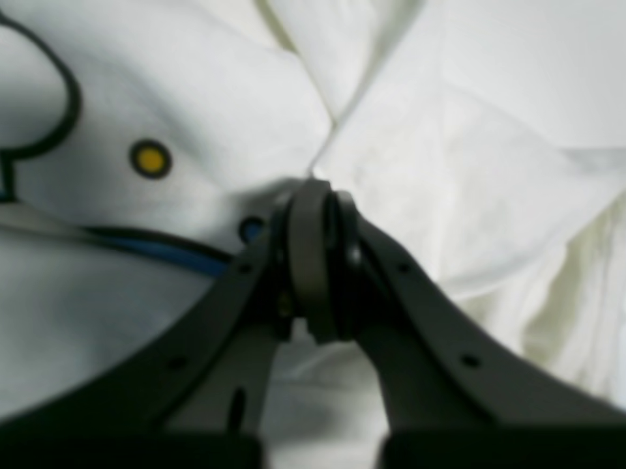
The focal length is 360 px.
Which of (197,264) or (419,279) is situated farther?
(197,264)

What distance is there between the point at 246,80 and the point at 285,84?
1.2 cm

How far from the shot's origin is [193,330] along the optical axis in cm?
6.7

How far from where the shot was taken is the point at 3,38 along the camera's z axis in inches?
3.40

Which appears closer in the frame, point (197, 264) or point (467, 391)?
point (467, 391)

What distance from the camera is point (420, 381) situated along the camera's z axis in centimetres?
6.5

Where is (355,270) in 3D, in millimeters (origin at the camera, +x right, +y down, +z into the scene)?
(11, 9, 89)

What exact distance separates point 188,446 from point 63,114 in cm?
9.3

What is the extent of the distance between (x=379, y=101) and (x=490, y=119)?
50 millimetres

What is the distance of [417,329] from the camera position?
0.065 metres

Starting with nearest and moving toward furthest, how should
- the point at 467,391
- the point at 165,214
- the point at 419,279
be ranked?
the point at 467,391 < the point at 419,279 < the point at 165,214

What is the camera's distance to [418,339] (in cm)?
6.4

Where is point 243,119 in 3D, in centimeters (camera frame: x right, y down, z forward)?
(-2.0, -3.4, 10.7)

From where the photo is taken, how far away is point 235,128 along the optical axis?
106 millimetres

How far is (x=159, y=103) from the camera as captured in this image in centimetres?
10.0

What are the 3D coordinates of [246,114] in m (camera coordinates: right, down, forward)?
(-0.020, -0.035, 0.107)

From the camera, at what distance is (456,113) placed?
134 mm

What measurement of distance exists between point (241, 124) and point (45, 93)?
4.9 centimetres

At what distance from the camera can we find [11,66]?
8.8 cm

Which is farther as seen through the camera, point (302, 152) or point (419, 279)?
point (302, 152)

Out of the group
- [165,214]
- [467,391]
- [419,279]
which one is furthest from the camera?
[165,214]

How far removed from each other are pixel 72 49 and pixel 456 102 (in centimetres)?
12.2
